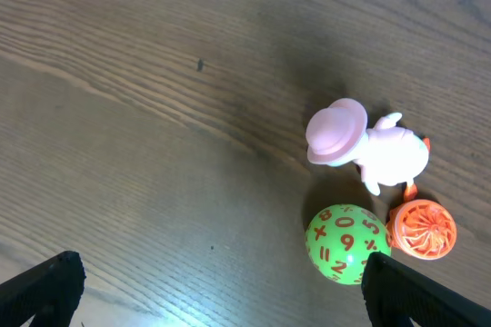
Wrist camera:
So in this frame, is the gripper off to the right or the left of the green numbered ball?
=> left
Considering only horizontal position, should the pink toy be moved right or left to be centred in the frame?
=> left
The green numbered ball is the goal: which vertical direction on screen gets the pink toy there?
=> down
Would advancing the gripper 6 inches along its pointing direction leave the fingertips short of the point level with the green numbered ball?
=> No.
